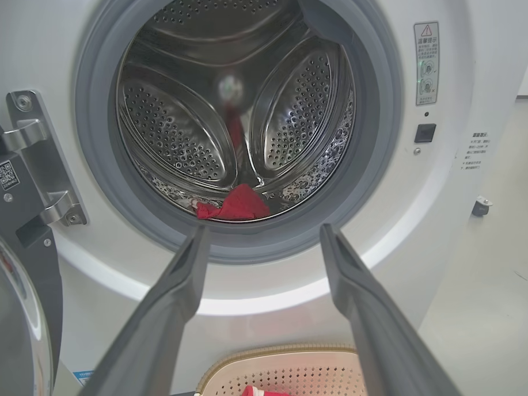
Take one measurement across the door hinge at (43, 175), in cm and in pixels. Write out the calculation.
True size: about 12.1 cm
Edge pixels: (12, 92), (60, 221)
Size in the image = sqrt((60 - 12)^2 + (221 - 92)^2) = 138 px
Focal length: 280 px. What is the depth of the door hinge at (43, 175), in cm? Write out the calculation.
Distance from the camera = focal length * true size / size in the image = 280 * 12.1 / 138 = 24.6 cm
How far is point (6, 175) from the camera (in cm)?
20.9
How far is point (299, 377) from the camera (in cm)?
42.7
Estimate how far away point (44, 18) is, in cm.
21.0
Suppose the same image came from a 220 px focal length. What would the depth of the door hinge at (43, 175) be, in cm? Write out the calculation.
Distance from the camera = focal length * true size / size in the image = 220 * 12.1 / 138 = 19.3 cm
